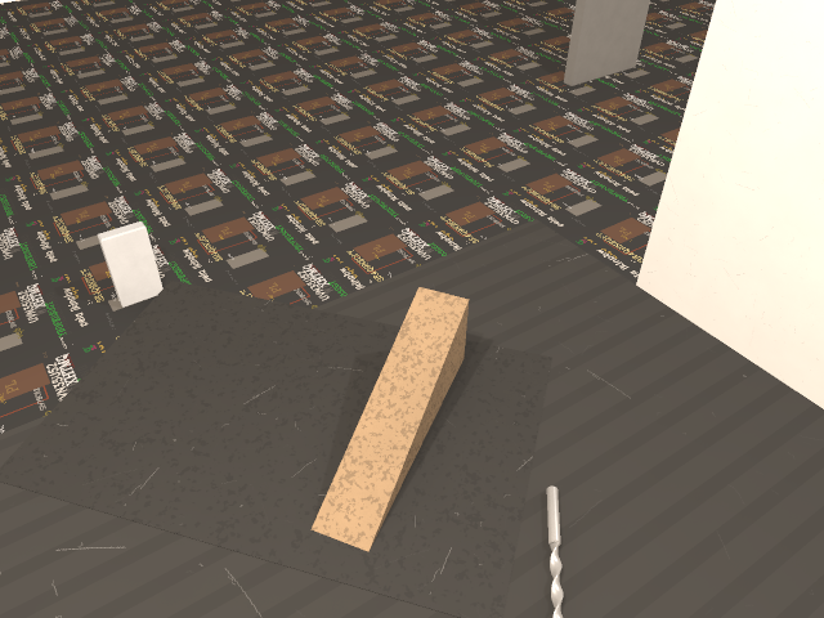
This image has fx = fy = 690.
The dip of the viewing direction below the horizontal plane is 40 degrees.
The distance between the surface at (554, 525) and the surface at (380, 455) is 12.0 cm.
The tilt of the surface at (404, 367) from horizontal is 18 degrees.
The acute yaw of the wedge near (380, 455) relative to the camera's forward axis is 21 degrees.
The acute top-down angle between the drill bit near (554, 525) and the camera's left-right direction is 83 degrees.
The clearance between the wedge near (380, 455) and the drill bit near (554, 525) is 9.1 cm.
